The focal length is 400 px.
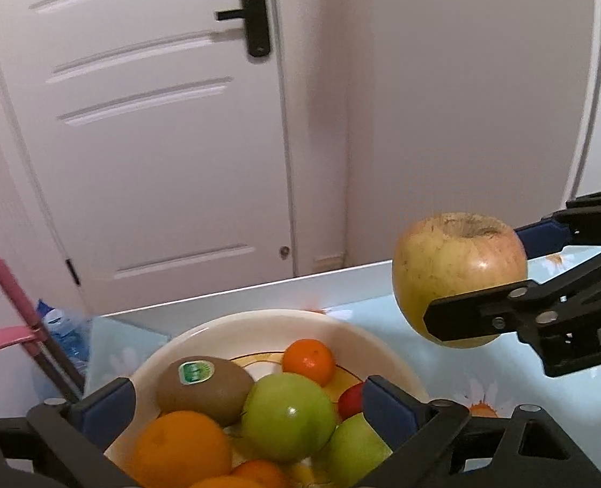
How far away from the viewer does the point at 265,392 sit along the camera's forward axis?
0.209m

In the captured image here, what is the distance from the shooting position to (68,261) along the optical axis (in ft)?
3.864

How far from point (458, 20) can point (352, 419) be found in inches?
25.88

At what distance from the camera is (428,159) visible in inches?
31.87

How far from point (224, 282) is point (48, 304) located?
24.55 inches

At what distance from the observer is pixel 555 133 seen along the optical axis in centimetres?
45.1

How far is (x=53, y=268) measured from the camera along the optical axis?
1154mm

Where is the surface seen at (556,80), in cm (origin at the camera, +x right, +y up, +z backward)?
(34.3, 22.5, -41.9)

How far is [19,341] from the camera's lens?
0.367m

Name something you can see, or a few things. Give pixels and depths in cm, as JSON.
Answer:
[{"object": "round cream ceramic bowl", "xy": [363, 355], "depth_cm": 27.0}, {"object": "smooth green apple", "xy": [288, 422], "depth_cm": 19.8}, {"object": "small mandarin", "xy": [307, 360], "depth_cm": 25.4}, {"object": "brown stickered kiwi", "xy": [209, 389], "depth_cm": 22.7}]

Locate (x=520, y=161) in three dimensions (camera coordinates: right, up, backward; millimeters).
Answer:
(337, 132, -536)

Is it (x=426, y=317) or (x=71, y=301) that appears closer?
(x=426, y=317)

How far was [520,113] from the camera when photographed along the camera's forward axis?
0.508 metres

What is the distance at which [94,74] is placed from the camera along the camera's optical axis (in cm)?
90.4

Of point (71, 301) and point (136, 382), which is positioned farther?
point (71, 301)

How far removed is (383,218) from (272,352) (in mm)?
865

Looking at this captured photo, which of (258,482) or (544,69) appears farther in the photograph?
(544,69)

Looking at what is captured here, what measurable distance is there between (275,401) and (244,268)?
1.217 m
